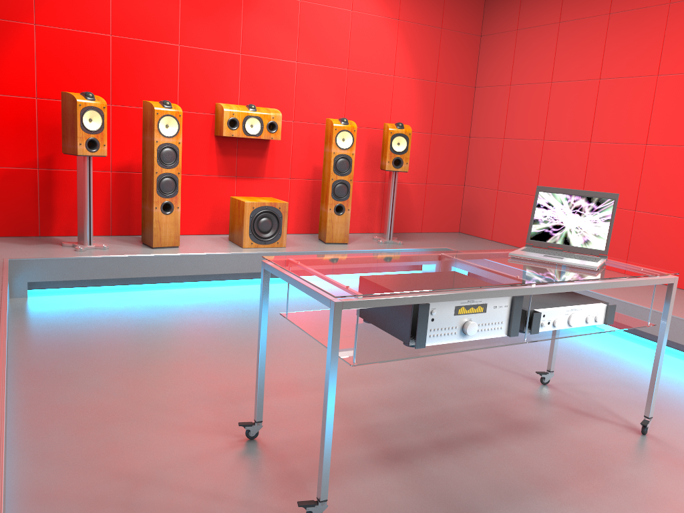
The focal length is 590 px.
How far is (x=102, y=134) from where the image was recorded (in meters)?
3.99

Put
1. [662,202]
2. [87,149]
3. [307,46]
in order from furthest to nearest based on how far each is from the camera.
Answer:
[307,46] → [662,202] → [87,149]

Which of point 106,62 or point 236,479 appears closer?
point 236,479

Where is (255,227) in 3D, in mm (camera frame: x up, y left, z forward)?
(223, 665, 4555)

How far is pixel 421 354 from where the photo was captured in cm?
182

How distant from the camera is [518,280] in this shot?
77.9 inches

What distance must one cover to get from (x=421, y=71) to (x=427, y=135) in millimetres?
620

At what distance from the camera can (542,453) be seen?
2249 mm

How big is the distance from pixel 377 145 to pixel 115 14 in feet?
8.15

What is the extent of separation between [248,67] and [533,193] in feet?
9.04

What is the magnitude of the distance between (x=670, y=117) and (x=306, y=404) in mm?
3474

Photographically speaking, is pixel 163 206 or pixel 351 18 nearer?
pixel 163 206

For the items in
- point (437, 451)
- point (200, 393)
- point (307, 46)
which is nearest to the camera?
point (437, 451)

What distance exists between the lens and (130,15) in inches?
173

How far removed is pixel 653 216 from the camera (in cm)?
440

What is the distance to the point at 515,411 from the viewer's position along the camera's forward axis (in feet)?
8.51

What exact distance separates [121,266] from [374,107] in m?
2.79

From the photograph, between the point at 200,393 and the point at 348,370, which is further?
the point at 348,370

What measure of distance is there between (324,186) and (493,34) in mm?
2394

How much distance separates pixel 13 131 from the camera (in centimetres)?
419

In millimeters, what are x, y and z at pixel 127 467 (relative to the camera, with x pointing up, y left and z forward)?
(-696, 704, 1949)

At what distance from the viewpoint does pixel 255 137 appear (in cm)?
481

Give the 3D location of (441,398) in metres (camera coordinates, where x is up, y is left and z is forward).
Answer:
(-0.64, -0.45, 2.68)
